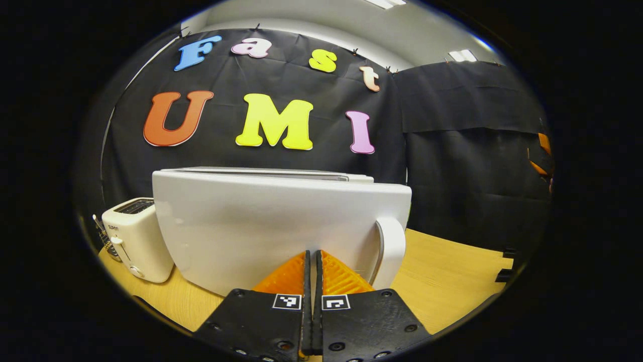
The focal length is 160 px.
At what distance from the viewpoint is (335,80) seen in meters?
0.751

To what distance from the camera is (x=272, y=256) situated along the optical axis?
0.138 m

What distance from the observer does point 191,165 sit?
18.13 inches

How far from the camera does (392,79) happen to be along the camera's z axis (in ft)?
3.064

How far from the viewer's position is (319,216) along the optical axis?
14.2 cm

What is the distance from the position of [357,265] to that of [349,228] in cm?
5.6

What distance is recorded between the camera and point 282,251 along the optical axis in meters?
0.140

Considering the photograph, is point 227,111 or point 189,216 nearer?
point 189,216

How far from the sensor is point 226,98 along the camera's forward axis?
500 mm

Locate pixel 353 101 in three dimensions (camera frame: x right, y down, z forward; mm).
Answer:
(199, -542, 799)

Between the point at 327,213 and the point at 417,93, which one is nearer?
the point at 327,213

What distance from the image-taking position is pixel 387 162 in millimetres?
891

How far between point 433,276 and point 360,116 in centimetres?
89.0

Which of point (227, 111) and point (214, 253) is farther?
point (227, 111)

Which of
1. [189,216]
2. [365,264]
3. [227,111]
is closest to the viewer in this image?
[189,216]

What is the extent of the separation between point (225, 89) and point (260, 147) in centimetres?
35.8

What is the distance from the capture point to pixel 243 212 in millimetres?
130

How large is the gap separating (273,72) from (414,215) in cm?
134.1

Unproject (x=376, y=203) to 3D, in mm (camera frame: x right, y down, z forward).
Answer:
(56, 22, 149)

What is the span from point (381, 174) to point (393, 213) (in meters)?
0.784

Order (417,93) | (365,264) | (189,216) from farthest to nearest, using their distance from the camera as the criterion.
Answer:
(417,93)
(365,264)
(189,216)

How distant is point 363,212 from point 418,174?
3.363 ft

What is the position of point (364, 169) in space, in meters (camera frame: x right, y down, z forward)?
(0.246, -0.090, 0.828)
